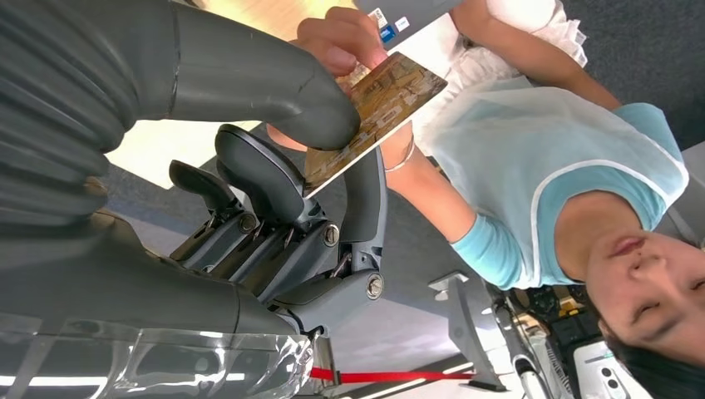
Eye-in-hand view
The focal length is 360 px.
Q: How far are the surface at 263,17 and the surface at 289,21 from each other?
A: About 3.1 centimeters.
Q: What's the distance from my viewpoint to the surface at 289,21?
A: About 42.7 centimeters.
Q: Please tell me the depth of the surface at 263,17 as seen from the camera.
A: About 41.6 centimeters.
